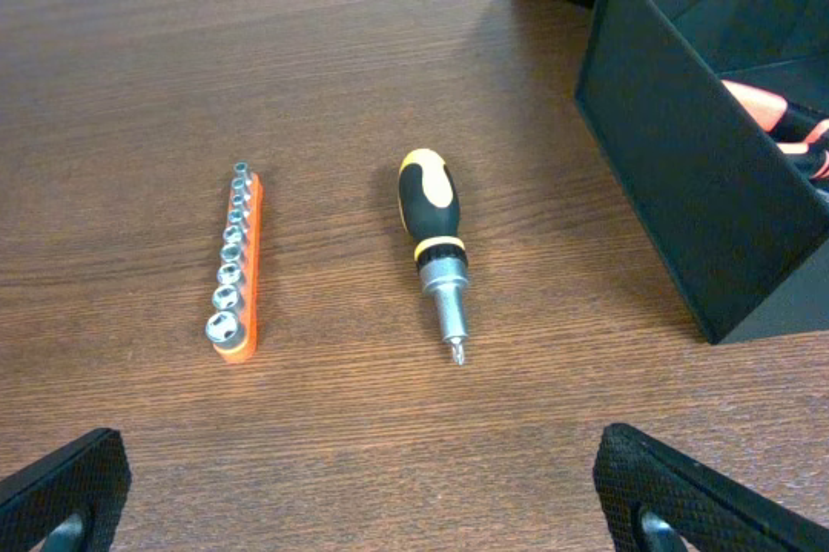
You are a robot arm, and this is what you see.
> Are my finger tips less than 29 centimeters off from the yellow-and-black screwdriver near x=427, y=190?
yes
